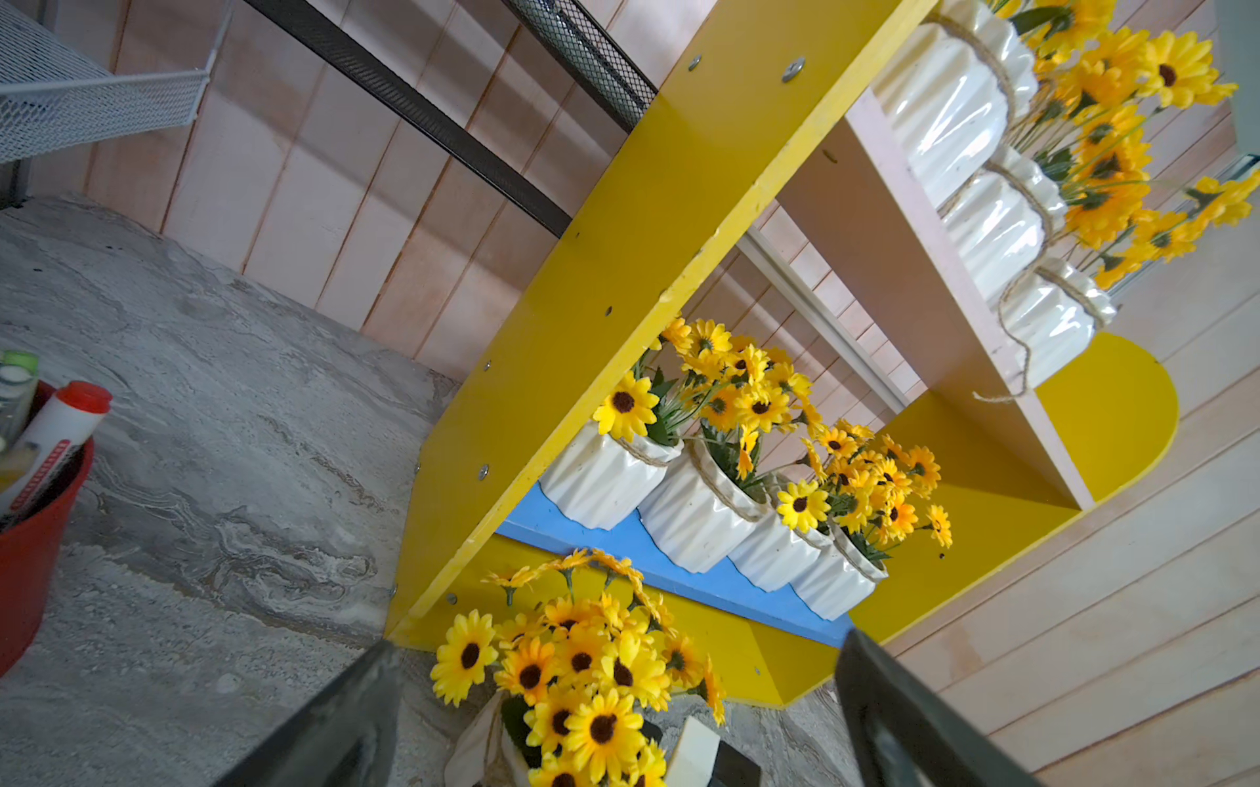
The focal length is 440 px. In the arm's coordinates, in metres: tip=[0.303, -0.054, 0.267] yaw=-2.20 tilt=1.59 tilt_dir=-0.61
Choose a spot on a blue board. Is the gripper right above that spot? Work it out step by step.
Blue board: pixel (535, 526)
Spot straight below the gripper: below the picture
Error right in the picture ≈ 0.018 m
Error up in the picture ≈ 0.159 m
Picture right, in the arm's axes = (cos(yaw), sin(yaw)) = (cos(-2.20), sin(-2.20)) = (-0.589, -0.808)
Picture up, in the arm's axes = (-sin(yaw), cos(yaw)) = (0.808, -0.589)
Move = error right * picture right + error up * picture up = 0.018 * (-0.589, -0.808) + 0.159 * (0.808, -0.589) = (0.118, -0.108) m
New position = tip + move = (0.303, -0.054) + (0.118, -0.108) = (0.421, -0.162) m
Length of the move = sqrt(0.118^2 + (-0.108)^2) = 0.160 m
Lined up (within 0.02 m)? 0.160 >= 0.02, so no
